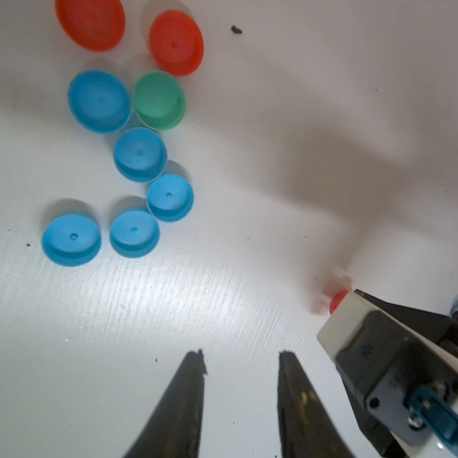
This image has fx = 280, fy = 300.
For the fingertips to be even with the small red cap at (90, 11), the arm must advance 3in.
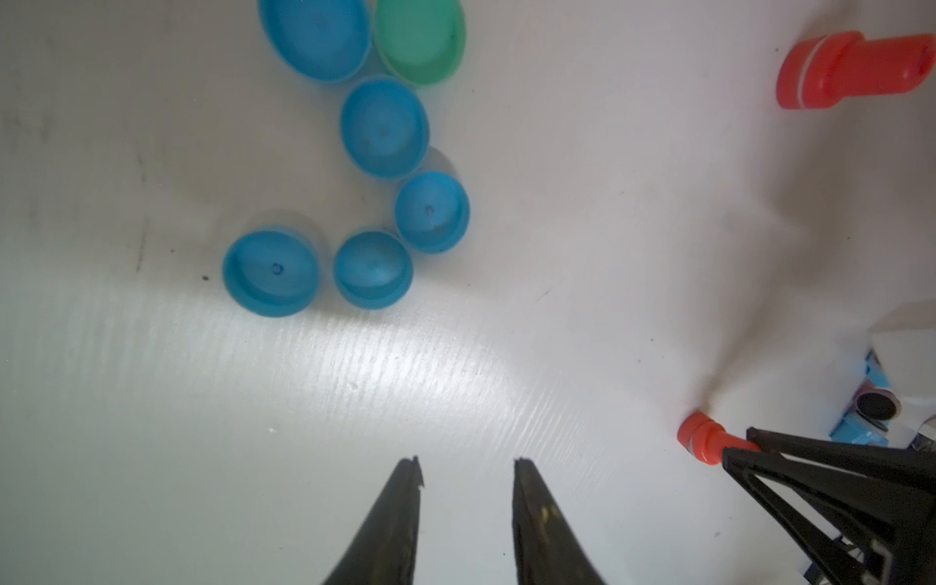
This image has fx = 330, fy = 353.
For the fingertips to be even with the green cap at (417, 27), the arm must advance 2in.
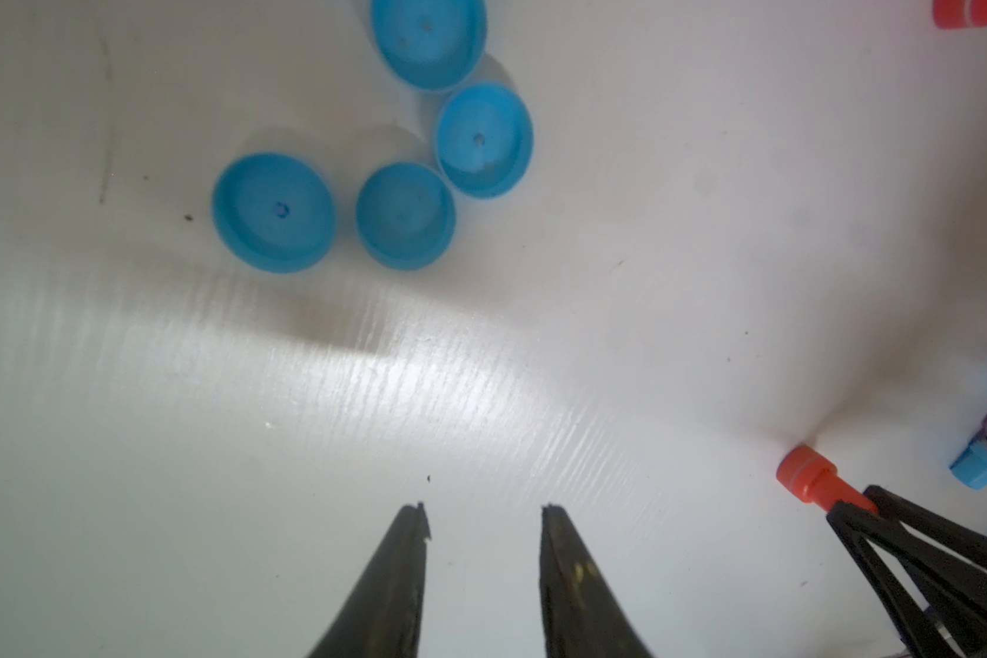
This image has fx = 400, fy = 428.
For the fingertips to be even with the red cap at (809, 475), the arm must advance 4in.
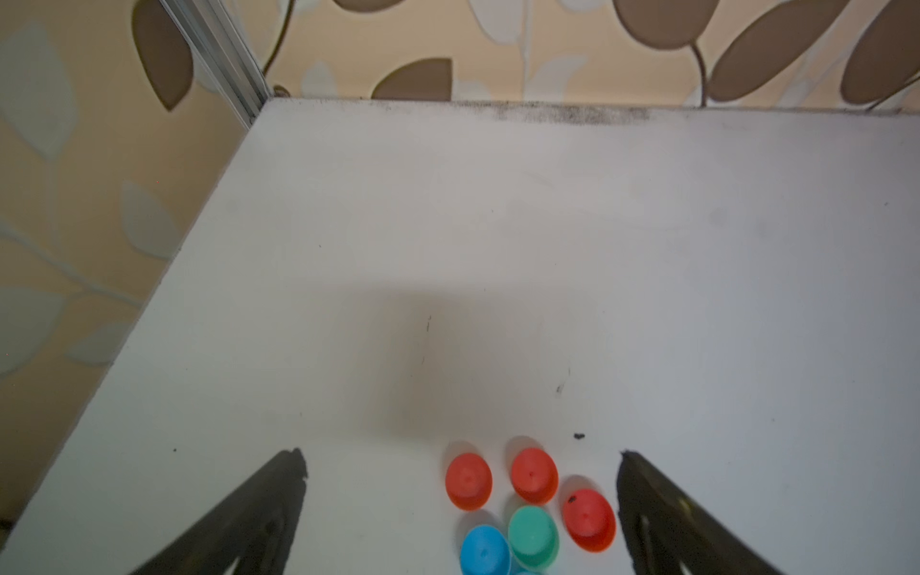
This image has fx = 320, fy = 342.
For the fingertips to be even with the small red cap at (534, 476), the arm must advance 2in.
